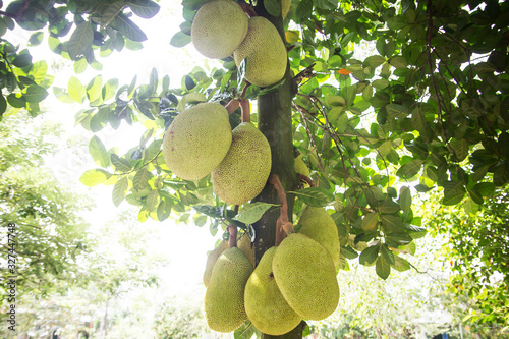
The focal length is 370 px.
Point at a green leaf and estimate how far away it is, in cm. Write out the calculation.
Position in the image: (252, 212)
Edge pixels: (233, 219), (272, 204)
Size in the image = sqrt((272 - 233)^2 + (219 - 204)^2) = 42 px
Real size: about 17.2 cm
Distance from the camera = focal length * real size / size in the image = 370 * 17.2 / 42 = 151.5 cm
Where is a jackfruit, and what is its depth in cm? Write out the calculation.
Position in the image: (268, 300)
Edge pixels: (260, 260), (277, 334)
Size in the image = sqrt((277 - 260)^2 + (334 - 260)^2) = 76 px
Real size: about 29.1 cm
Distance from the camera = focal length * real size / size in the image = 370 * 29.1 / 76 = 141.7 cm
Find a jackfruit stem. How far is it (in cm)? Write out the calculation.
Position in the image: (283, 216)
Edge pixels: (275, 174), (283, 239)
Size in the image = sqrt((283 - 275)^2 + (239 - 174)^2) = 65 px
Real size: about 28.4 cm
Distance from the camera = focal length * real size / size in the image = 370 * 28.4 / 65 = 161.7 cm
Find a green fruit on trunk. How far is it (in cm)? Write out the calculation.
Position in the image: (227, 291)
Edge pixels: (220, 331), (235, 247)
Size in the image = sqrt((235 - 220)^2 + (331 - 247)^2) = 85 px
Real size: about 36.6 cm
Distance from the camera = focal length * real size / size in the image = 370 * 36.6 / 85 = 159.3 cm
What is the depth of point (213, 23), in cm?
179.1
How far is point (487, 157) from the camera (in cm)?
226.7
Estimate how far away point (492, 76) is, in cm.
221.7
